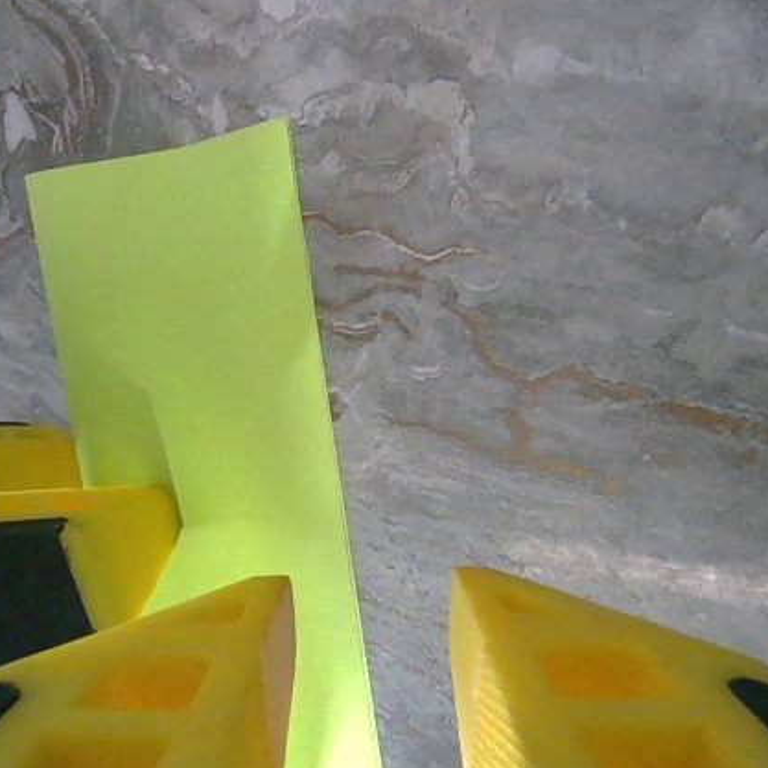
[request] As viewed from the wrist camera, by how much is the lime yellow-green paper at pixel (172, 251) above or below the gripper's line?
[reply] up 1.3 cm
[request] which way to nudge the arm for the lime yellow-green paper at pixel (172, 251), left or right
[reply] left
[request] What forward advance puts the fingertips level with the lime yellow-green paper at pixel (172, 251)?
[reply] about 10.4 cm
